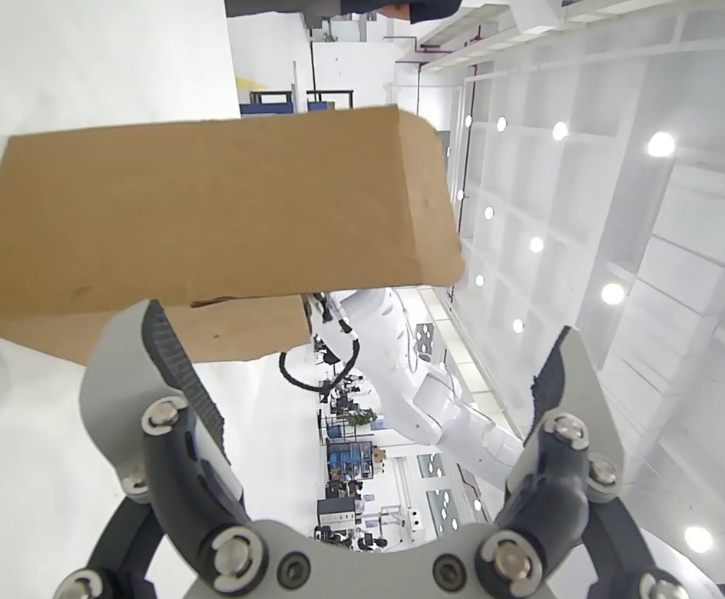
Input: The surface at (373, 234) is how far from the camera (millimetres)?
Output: 136
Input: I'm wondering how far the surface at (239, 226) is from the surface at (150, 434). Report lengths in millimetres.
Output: 83
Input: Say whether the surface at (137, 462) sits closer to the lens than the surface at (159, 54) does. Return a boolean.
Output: true
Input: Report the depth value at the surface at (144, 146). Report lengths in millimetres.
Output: 149
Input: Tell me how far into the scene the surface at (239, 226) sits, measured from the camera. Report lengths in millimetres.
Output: 135
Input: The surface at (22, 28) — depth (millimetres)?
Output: 152
